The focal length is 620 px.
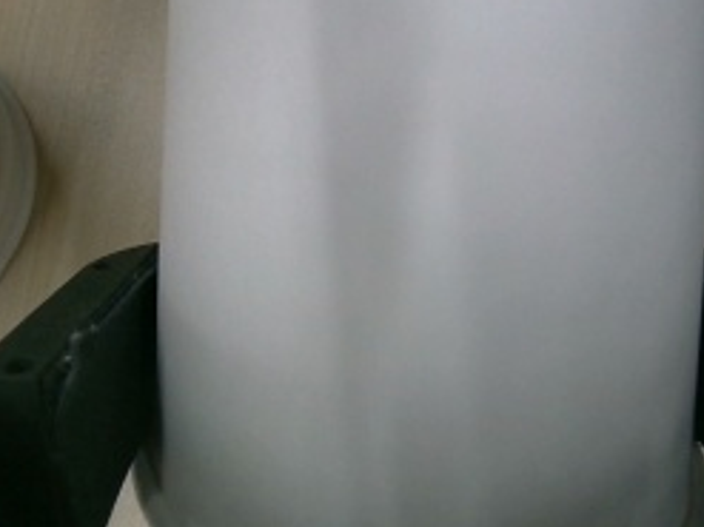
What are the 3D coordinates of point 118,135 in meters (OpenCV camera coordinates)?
(-0.065, -0.036, 0.170)

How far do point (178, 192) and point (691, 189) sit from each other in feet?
0.184

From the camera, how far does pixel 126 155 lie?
169mm

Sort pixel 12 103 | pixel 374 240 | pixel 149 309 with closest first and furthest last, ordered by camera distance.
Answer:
pixel 374 240 < pixel 149 309 < pixel 12 103

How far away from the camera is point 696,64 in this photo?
0.208 ft

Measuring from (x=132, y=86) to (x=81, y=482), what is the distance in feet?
0.430

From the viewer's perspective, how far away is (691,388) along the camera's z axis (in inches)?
2.82

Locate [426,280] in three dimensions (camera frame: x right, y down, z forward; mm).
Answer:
(7, 2, 57)

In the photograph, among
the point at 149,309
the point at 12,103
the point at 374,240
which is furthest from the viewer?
the point at 12,103

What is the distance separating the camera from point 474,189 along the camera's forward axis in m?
0.056

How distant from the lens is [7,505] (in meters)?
0.067

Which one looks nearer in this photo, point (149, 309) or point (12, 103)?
point (149, 309)

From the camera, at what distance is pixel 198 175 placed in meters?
0.067

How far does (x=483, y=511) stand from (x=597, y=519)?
0.013 meters

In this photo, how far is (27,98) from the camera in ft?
0.566

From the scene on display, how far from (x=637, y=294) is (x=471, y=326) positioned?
0.018m

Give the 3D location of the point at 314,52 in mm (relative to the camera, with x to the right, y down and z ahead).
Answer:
(-3, -20, 57)

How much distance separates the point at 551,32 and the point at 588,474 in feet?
0.141

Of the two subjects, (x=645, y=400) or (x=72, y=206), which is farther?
(x=72, y=206)

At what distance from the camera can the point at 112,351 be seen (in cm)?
7.4

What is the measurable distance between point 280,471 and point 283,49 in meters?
0.042

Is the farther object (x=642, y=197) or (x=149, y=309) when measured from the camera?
(x=149, y=309)

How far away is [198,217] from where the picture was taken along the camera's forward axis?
0.067 m
